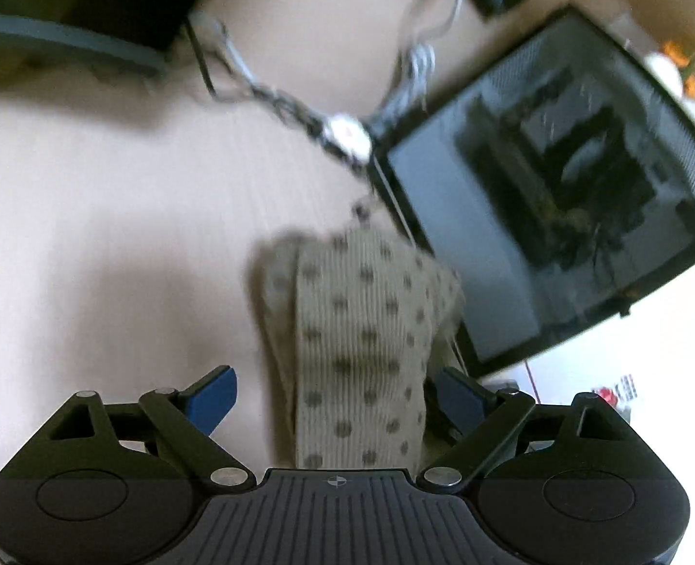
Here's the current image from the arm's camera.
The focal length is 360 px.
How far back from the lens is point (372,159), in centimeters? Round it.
approx. 53 centimeters
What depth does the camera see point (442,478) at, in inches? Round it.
approx. 2 inches
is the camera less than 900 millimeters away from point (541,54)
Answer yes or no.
yes
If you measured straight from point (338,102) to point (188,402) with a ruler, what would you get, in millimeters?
approx. 527 millimeters
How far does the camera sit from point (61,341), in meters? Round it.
approx. 0.16 meters
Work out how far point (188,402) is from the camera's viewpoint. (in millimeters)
approx. 95 millimeters
